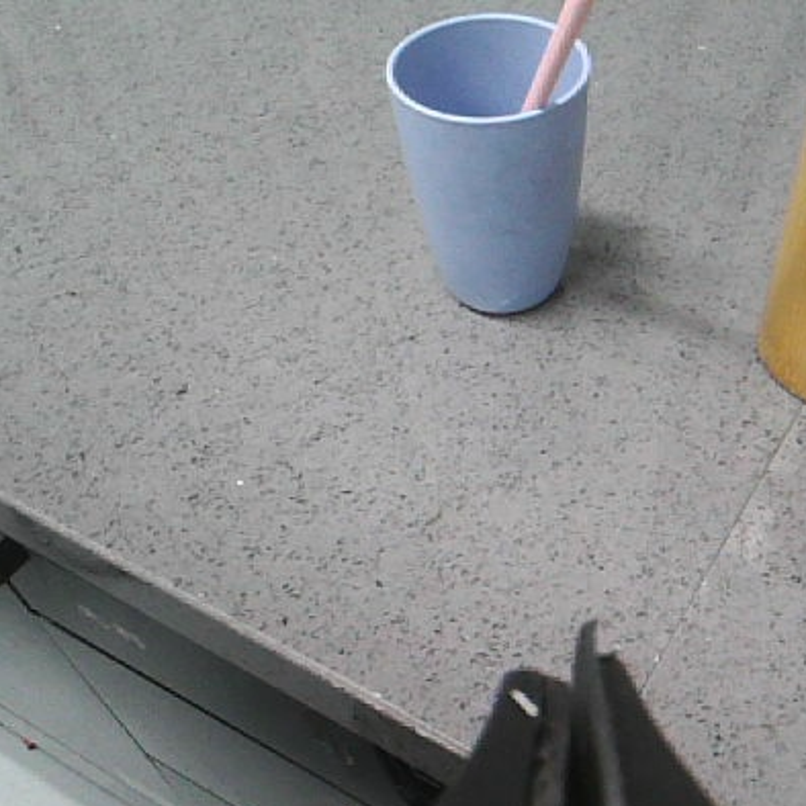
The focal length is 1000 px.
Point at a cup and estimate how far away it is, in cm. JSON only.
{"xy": [489, 168], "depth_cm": 37.9}
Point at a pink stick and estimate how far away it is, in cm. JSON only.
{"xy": [555, 54], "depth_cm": 34.2}
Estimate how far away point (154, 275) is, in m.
0.475
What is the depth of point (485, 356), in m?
0.439
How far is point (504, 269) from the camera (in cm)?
42.7
